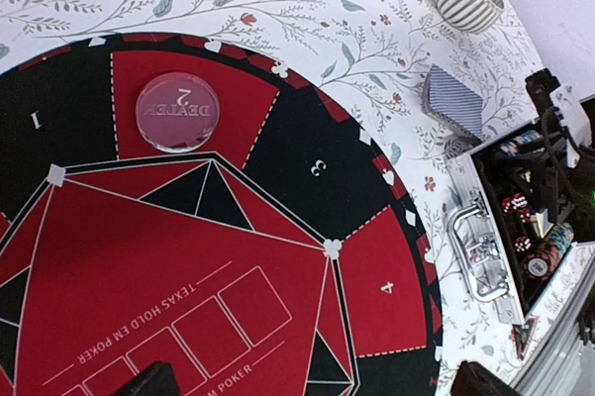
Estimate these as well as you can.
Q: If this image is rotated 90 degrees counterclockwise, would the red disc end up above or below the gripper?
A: Below
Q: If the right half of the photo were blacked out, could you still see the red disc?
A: Yes
